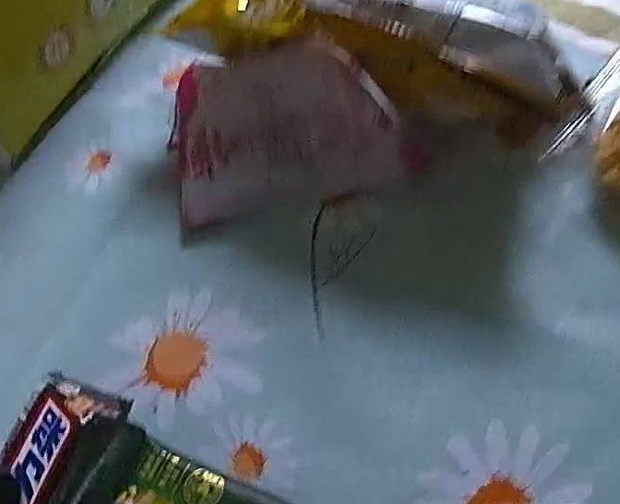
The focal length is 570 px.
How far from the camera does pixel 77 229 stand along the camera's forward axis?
0.865 ft

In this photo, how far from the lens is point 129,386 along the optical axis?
21.2 centimetres

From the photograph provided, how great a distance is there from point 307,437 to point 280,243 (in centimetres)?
8.6

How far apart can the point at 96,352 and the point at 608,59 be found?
1.095 feet

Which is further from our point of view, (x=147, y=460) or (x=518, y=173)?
(x=518, y=173)

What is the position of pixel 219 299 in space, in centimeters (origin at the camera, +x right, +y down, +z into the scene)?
(-3.7, 1.9, 23.0)

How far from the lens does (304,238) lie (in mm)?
243

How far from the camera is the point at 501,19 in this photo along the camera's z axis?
0.203 meters

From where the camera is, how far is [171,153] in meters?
0.284

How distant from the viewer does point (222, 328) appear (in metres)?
0.222

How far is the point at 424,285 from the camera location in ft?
0.733

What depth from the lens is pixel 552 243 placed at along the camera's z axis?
9.00 inches

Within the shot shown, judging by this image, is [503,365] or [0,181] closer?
[503,365]

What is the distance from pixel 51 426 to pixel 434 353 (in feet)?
0.478

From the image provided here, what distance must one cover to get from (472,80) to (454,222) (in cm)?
6.4

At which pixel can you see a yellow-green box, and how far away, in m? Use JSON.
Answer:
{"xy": [48, 2], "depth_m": 0.271}

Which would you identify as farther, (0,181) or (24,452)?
(0,181)

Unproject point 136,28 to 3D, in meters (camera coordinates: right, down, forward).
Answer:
(-0.121, -0.161, 0.365)
